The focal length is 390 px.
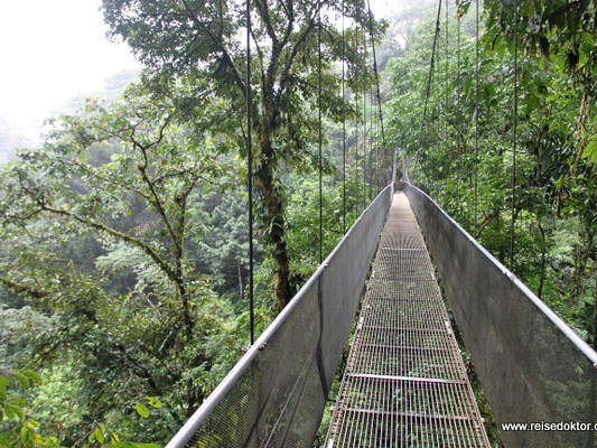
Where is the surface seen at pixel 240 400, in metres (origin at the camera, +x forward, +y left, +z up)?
(0.72, 0.11, -0.33)

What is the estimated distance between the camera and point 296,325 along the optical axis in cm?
107

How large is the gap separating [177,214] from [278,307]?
1920 millimetres

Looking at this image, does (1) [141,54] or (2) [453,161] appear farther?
(2) [453,161]

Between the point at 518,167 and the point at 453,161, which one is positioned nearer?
the point at 518,167

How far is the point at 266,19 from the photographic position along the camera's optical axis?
456 cm

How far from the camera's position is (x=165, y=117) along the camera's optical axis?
580 cm

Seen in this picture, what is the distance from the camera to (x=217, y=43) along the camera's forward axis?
473cm

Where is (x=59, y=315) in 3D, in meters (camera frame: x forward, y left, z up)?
(4.78, 2.93, -1.12)

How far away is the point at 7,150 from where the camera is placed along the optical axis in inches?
724

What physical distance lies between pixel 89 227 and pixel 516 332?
548cm

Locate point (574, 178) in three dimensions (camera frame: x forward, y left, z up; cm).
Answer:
(221, -158, 26)

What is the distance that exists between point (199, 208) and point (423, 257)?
41.8 ft

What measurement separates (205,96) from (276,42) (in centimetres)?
123

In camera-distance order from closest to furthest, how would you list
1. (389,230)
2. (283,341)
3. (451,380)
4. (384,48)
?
(283,341)
(451,380)
(389,230)
(384,48)

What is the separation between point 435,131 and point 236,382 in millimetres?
7647

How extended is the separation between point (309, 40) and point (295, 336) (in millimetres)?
5166

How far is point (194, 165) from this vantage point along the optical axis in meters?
5.91

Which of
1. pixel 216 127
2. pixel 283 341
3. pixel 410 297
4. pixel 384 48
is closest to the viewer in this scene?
pixel 283 341

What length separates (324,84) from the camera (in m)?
6.03

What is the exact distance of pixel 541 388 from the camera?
894mm

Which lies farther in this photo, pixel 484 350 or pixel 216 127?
pixel 216 127

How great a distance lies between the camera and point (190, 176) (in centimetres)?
598
